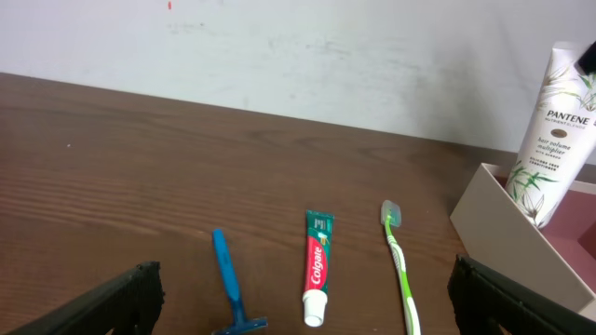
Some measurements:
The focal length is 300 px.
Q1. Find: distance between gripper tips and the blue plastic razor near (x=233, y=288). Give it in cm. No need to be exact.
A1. 19

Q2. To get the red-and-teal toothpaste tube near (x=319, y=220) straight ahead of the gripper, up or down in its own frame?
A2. down

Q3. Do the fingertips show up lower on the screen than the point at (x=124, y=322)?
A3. no

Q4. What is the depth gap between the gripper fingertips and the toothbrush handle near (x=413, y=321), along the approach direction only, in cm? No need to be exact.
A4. 11

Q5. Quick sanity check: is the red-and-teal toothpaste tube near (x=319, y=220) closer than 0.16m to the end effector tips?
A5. no

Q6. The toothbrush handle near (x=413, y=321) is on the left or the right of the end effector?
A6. right

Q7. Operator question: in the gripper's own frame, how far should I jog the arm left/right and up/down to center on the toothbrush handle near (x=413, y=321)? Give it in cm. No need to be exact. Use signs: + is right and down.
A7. (10, 17)

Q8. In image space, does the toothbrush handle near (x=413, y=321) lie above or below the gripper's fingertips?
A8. below

